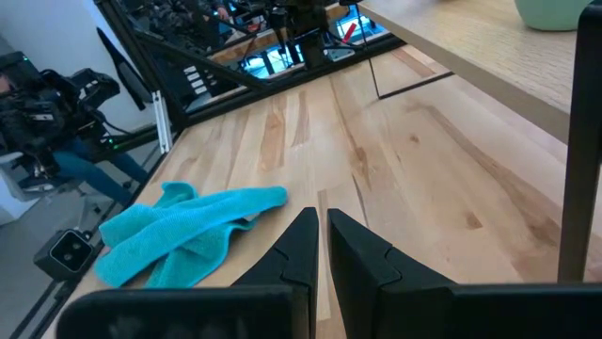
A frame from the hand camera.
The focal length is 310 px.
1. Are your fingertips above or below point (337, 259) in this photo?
above
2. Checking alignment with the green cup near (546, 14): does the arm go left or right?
right
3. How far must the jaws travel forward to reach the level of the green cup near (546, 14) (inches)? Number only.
2.2
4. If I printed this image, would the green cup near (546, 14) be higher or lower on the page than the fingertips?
higher
